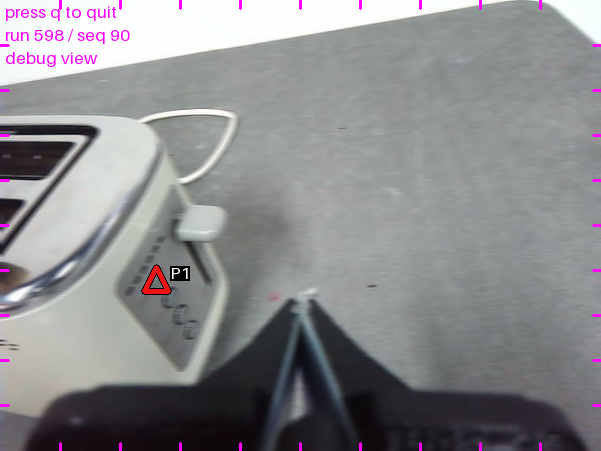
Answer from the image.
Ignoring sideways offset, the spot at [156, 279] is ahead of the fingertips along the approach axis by 112 millimetres.
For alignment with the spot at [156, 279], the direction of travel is left.
